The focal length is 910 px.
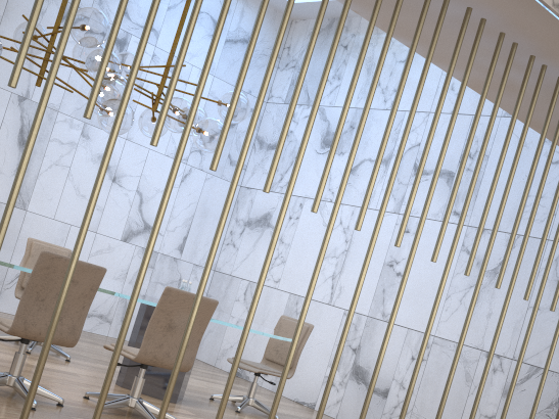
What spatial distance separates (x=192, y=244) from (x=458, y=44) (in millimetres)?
9116

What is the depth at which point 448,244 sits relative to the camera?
999cm

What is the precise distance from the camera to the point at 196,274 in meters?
12.6

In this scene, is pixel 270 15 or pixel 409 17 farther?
pixel 270 15

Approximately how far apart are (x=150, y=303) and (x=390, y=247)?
14.8ft

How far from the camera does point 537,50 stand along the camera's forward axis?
4.01 meters

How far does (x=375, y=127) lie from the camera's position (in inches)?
445

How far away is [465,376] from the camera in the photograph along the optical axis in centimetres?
934

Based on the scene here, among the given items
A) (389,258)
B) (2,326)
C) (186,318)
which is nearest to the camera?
(2,326)

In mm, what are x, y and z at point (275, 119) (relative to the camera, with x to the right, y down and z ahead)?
(-59, -1258, 12758)

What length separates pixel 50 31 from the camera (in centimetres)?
1074

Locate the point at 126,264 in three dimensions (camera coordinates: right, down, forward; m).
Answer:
(-2.01, 0.72, 11.80)

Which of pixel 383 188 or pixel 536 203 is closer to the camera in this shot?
pixel 536 203

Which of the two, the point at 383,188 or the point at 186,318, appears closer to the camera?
the point at 186,318

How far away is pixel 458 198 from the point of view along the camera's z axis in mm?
10081

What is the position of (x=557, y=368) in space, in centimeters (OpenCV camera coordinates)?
(266, 152, 865)

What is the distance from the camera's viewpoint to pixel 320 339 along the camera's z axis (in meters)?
10.9

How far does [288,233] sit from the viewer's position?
39.0 feet

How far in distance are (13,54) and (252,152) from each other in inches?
147

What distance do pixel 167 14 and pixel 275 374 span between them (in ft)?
17.4

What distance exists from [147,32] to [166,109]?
0.23m

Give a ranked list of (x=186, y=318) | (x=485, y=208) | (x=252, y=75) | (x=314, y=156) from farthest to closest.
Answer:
(x=252, y=75) > (x=314, y=156) > (x=186, y=318) > (x=485, y=208)

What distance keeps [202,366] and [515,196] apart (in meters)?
4.64
